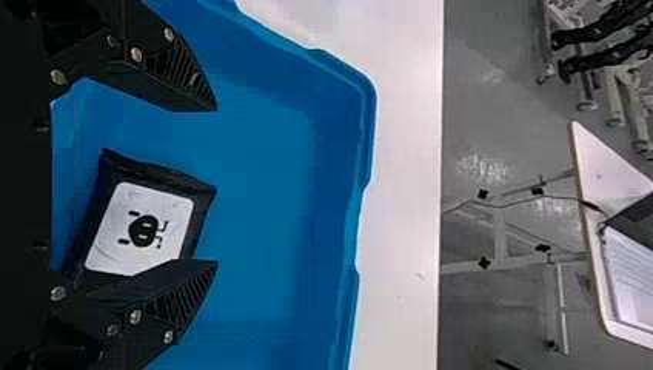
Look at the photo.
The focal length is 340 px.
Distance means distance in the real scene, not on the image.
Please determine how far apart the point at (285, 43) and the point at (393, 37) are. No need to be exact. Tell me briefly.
They're about 268 mm apart.

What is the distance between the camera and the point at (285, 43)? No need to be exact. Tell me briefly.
That's 319 mm.

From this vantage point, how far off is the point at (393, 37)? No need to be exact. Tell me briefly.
Its depth is about 525 mm.

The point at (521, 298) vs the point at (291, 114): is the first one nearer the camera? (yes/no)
No

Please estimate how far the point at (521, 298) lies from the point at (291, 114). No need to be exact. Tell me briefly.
My estimate is 1890 mm.

